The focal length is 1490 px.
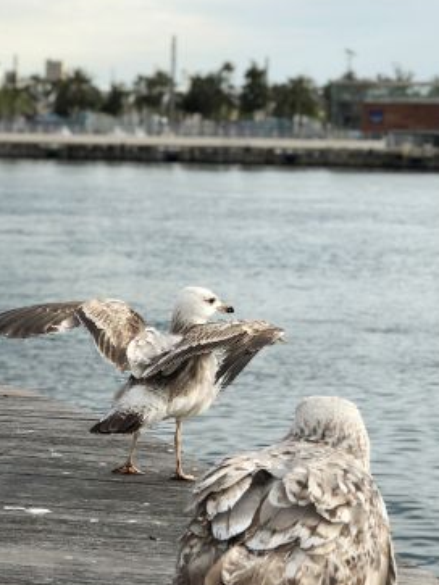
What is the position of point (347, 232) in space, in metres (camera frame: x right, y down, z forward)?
(5.59, -2.60, 65.15)

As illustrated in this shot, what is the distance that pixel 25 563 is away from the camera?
6366 mm

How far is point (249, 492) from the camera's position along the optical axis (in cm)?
420

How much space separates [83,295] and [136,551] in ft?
102

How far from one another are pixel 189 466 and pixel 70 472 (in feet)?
2.56

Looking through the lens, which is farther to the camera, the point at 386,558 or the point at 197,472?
the point at 197,472

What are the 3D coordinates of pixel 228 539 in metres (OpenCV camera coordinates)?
(0.02, 0.68, 4.09)

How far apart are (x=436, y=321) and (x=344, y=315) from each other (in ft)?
7.65

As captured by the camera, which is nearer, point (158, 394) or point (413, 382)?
point (158, 394)

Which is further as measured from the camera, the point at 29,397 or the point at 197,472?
the point at 29,397

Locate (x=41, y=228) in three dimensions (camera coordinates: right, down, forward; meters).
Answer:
(-7.86, -2.84, 65.28)

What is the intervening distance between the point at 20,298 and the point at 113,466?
28.7 meters

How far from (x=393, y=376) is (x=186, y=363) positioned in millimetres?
15486

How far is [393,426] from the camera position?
1870cm

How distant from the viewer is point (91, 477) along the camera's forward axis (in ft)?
26.9

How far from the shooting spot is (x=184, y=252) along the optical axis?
52.7 metres

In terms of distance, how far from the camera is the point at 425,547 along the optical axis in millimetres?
12508

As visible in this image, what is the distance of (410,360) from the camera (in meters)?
25.4

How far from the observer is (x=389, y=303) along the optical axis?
1433 inches

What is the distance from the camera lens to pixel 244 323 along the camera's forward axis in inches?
320

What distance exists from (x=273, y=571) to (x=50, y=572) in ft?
7.86

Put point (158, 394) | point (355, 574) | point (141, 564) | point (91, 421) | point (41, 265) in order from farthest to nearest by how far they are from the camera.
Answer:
point (41, 265) → point (91, 421) → point (158, 394) → point (141, 564) → point (355, 574)

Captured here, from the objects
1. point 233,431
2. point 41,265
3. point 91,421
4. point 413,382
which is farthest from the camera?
point 41,265
